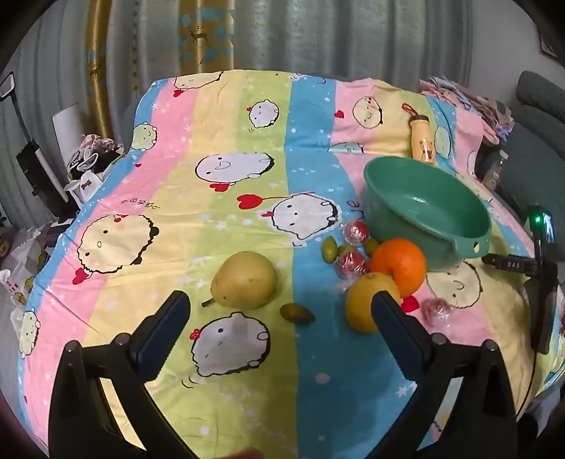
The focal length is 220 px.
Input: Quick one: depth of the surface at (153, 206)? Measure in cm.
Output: 32.4 cm from the camera.
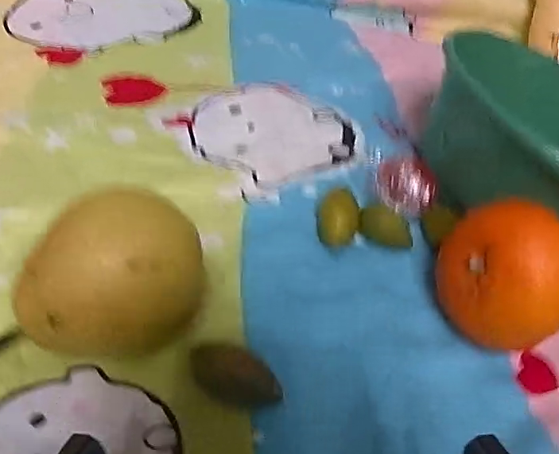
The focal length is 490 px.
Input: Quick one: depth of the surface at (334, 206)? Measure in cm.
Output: 22.0 cm from the camera.
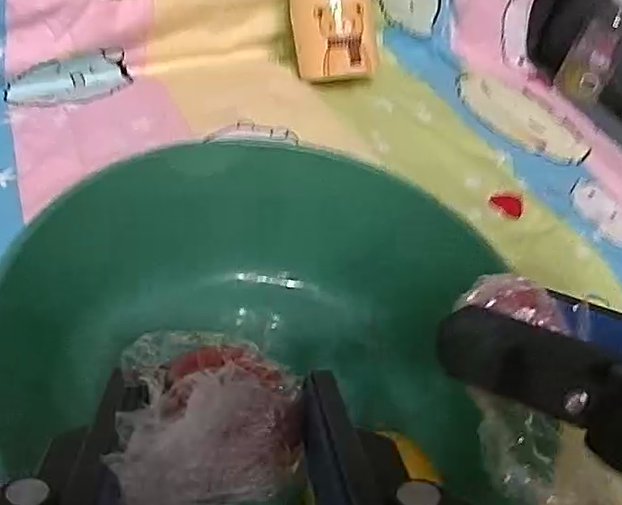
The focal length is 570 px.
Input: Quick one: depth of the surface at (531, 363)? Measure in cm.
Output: 11.7 cm from the camera.
